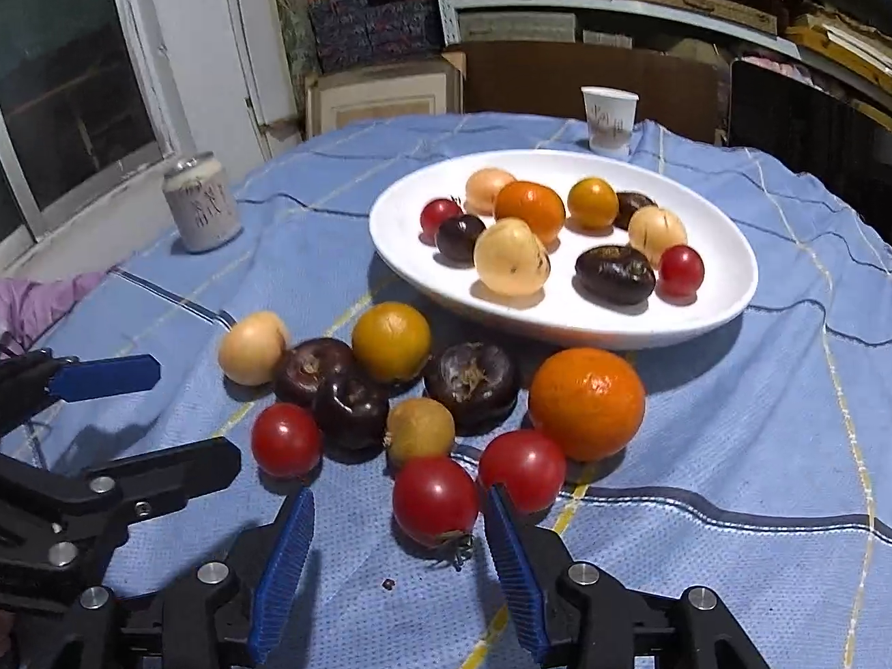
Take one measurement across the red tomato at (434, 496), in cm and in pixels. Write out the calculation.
Real size: about 3.0 cm
Edge pixels: (431, 457), (440, 547)
Size in pixels = sqrt((440 - 431)^2 + (547 - 457)^2) = 90 px
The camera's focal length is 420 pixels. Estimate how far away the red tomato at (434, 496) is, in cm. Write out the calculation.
Depth = focal length * real size / size in pixels = 420 * 3.0 / 90 = 14.0 cm
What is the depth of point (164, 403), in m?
0.217
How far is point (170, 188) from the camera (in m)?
0.319
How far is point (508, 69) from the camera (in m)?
1.032
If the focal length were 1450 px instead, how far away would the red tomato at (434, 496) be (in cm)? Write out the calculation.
Depth = focal length * real size / size in pixels = 1450 * 3.0 / 90 = 48.3 cm
